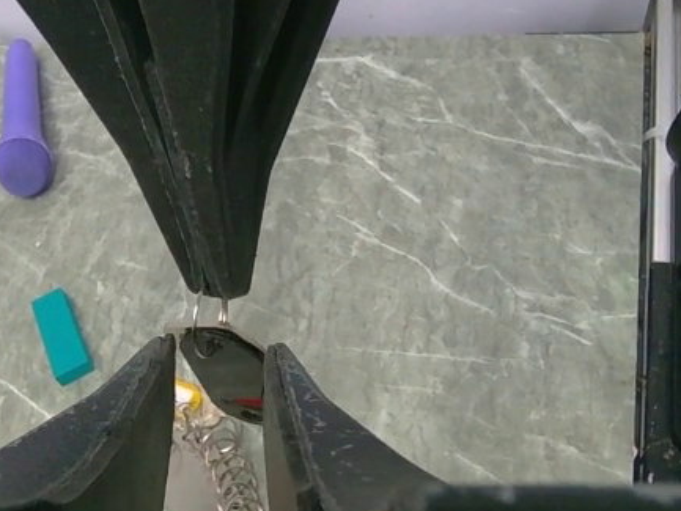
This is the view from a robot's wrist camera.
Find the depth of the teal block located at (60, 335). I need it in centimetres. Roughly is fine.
About 45 cm.
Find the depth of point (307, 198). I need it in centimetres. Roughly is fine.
About 51 cm.
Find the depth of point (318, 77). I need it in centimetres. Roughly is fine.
About 60 cm.
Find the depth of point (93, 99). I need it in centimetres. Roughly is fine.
About 11 cm.
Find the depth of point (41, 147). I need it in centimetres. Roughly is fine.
About 55 cm.
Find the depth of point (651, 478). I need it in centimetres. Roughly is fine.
About 36 cm.
